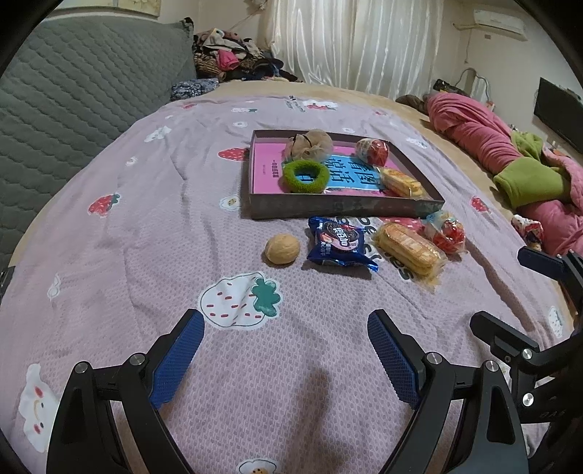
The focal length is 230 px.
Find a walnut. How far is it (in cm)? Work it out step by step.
Pixel: (281, 249)
Edges: (263, 249), (300, 249)
Apparent span = 300 - 263 = 37 px
Real span ≈ 3.6 cm
Distance = focal length · real span / apparent span = 230 · 3.6 / 37 = 22.4 cm
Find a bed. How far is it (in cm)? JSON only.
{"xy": [146, 226], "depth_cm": 23.8}
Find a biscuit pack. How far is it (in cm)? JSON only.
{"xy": [401, 182], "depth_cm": 30.2}
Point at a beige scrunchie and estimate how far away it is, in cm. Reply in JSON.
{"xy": [310, 144], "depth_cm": 35.6}
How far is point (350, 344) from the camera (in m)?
0.167
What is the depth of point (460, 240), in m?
0.223
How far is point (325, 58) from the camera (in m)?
1.752
